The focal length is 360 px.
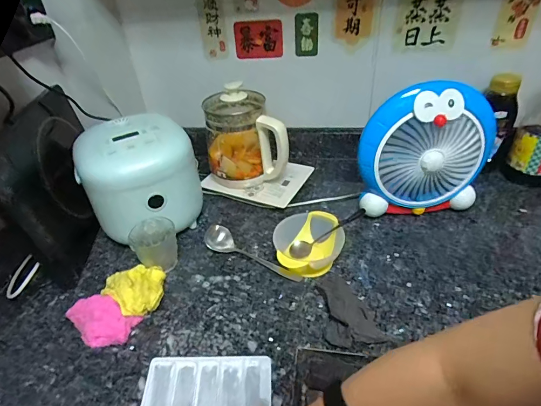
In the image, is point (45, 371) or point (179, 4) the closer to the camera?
point (45, 371)

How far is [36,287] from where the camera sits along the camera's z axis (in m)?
0.644

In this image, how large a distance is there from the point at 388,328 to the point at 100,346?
438mm

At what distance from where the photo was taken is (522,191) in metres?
0.788

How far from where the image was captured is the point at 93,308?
565mm

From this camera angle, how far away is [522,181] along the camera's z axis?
79.8 cm

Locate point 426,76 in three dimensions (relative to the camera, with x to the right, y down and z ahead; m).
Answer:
(0.374, -0.303, 0.880)

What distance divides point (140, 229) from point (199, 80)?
0.457 metres

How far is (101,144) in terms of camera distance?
0.640 meters

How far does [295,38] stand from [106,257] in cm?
61.8

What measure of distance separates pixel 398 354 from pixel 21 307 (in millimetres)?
620

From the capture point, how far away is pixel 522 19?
704 millimetres

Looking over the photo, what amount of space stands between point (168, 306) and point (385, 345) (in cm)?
34.9

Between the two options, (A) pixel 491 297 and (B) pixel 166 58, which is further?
(B) pixel 166 58

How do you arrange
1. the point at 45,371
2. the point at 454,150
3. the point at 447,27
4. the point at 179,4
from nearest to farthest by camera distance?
the point at 45,371, the point at 454,150, the point at 447,27, the point at 179,4

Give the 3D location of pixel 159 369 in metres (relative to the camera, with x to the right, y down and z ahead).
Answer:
(-0.154, 0.229, 0.489)

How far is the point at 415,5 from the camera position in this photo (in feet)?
2.334

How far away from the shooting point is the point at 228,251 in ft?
2.266

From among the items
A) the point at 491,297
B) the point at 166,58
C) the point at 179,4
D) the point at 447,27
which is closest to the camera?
the point at 491,297

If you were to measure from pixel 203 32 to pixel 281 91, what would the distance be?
9.53 inches

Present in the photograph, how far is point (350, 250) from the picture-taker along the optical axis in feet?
2.241

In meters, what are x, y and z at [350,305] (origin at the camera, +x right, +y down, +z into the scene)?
(0.124, 0.161, 0.566)
